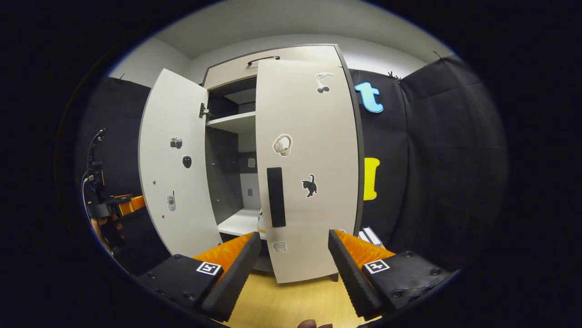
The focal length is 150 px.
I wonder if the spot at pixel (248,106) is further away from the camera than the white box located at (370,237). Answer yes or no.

yes

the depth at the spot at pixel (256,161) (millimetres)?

around 719 mm

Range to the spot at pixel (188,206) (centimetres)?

around 33.7 cm

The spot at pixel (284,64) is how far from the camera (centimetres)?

around 31.9 cm

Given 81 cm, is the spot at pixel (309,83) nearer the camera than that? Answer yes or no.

yes

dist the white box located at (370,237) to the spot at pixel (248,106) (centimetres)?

around 91.1 cm

